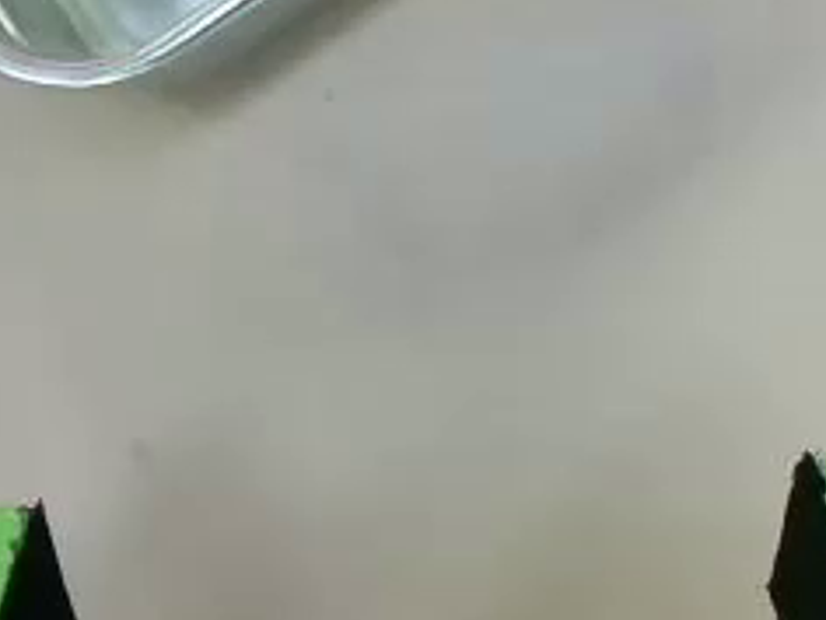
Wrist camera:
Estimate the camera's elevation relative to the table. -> 9.4 inches
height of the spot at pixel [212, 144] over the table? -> 0.0 inches
